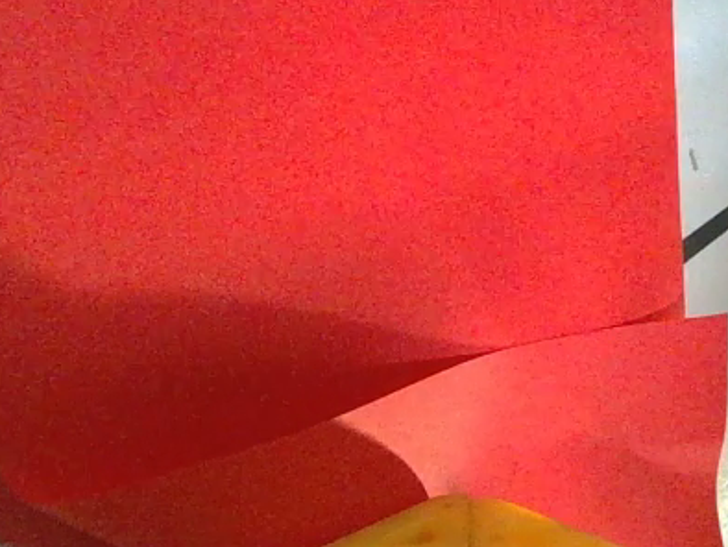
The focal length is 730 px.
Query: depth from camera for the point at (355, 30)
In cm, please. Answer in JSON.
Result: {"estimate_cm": 8.1}
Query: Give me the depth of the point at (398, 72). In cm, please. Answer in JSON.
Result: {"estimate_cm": 8.4}
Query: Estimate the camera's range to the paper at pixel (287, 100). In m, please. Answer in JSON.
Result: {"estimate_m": 0.078}
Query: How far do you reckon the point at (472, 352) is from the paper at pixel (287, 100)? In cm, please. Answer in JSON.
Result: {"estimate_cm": 3.9}
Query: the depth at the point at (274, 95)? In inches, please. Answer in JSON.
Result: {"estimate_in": 3.0}
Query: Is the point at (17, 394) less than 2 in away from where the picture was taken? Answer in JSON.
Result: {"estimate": false}
